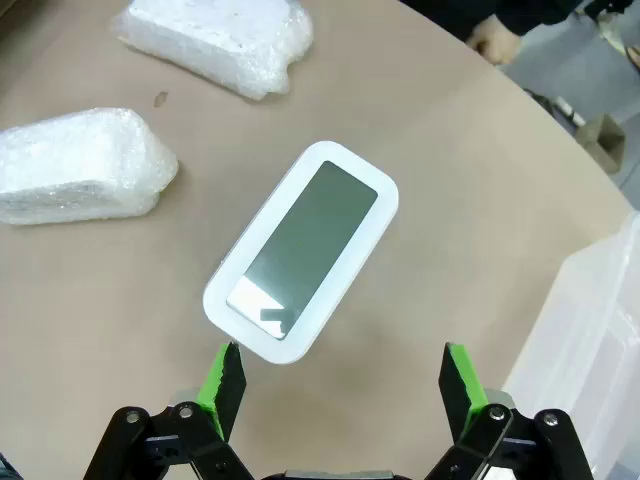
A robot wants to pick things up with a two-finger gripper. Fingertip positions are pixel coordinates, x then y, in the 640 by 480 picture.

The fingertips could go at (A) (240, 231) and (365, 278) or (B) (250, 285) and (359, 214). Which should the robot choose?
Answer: A

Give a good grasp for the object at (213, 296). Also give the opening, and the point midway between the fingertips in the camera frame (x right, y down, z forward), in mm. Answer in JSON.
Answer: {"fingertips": [[246, 216], [359, 291]], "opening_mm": 90, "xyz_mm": [-12, 4, 239]}

